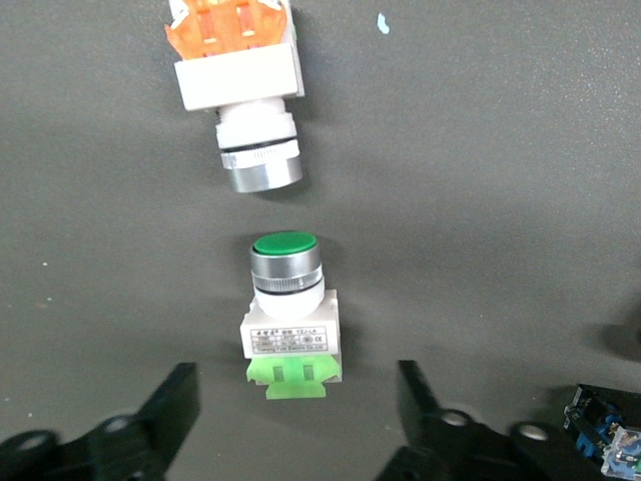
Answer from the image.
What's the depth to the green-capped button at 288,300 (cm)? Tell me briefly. In camera coordinates, the green-capped button at 288,300 has a depth of 15.4 cm.
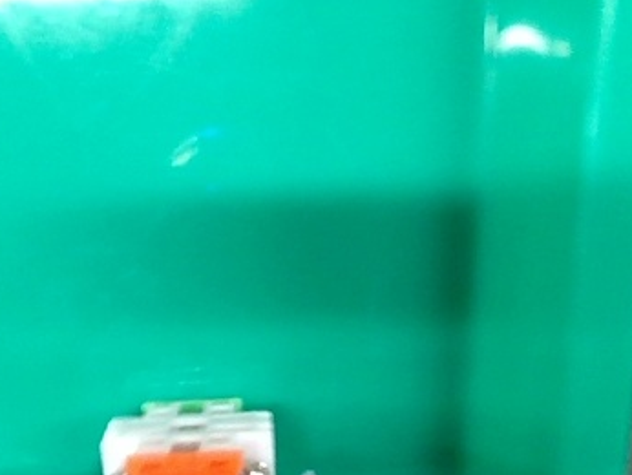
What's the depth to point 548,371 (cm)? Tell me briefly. In camera coordinates, point 548,371 has a depth of 15.0 cm.
